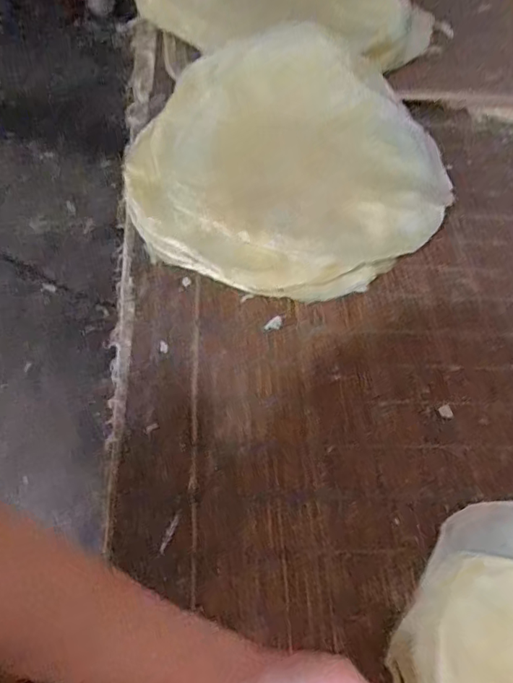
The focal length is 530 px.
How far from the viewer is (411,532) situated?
470 mm

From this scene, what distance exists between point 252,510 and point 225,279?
252 mm

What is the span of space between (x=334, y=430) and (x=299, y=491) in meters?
0.071

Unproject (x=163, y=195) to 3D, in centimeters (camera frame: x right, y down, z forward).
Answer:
(-11.3, -17.8, 64.8)

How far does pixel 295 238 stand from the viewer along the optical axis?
2.040ft

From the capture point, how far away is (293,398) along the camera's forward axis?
0.537 metres

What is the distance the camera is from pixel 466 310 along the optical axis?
0.612 m

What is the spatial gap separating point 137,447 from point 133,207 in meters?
0.295

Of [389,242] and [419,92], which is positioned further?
[419,92]

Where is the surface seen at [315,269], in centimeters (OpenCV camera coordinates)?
(6.6, -8.1, 60.1)

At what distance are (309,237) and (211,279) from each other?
0.425 feet

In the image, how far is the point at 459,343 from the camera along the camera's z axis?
1.932ft

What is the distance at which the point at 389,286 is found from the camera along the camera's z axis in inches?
24.36

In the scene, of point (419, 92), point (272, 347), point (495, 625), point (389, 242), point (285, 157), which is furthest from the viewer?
point (419, 92)

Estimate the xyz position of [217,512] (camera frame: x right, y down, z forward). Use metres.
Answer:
(-0.034, 0.150, 0.466)

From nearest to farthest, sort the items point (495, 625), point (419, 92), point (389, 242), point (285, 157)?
point (495, 625) → point (389, 242) → point (285, 157) → point (419, 92)

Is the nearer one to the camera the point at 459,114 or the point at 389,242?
the point at 389,242

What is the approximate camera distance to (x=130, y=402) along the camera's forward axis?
51.4 centimetres

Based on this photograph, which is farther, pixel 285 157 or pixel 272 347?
pixel 285 157

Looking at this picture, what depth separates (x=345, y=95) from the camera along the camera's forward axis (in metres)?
0.727

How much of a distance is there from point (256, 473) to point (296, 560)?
0.273 ft

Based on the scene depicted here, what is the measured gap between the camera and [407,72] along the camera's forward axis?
31.69 inches

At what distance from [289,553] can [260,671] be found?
0.148 metres
